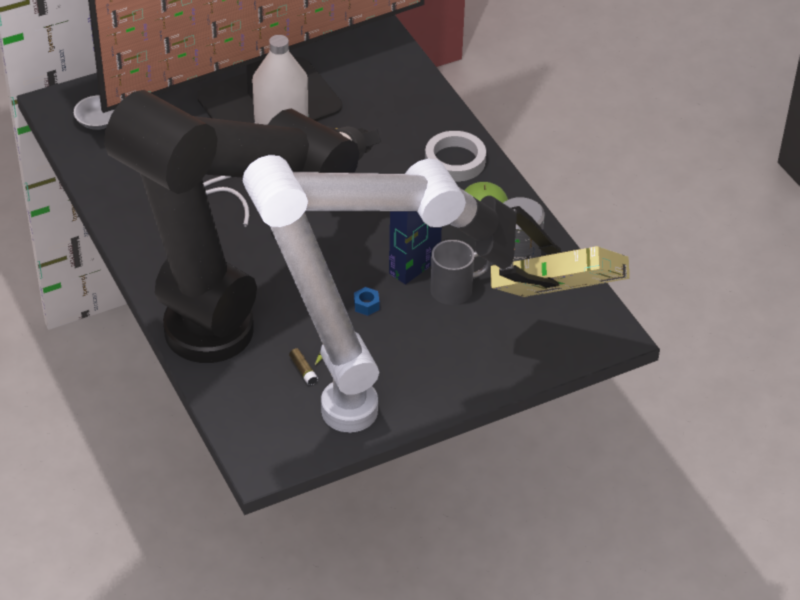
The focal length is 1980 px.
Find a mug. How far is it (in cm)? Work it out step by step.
Pixel: (454, 272)
Opposite edges: (434, 297), (469, 246)
Apparent size = √((469 - 434)² + (297 - 246)²) = 62 px
True size ≈ 9.9 cm
Distance from the camera = focal length × true size / apparent size = 1980 × 9.9 / 62 = 316.2 cm
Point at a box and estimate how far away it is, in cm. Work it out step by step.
Pixel: (567, 271)
Opposite edges: (491, 283), (628, 259)
Apparent size = √((628 - 491)² + (283 - 259)²) = 139 px
True size ≈ 20.9 cm
Distance from the camera = focal length × true size / apparent size = 1980 × 20.9 / 139 = 297.7 cm
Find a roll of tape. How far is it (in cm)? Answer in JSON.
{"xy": [462, 142], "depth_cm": 340.9}
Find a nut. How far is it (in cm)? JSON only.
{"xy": [367, 296], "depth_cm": 315.2}
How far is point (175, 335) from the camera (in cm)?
305.0
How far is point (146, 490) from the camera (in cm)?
364.5
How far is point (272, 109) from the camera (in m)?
3.164
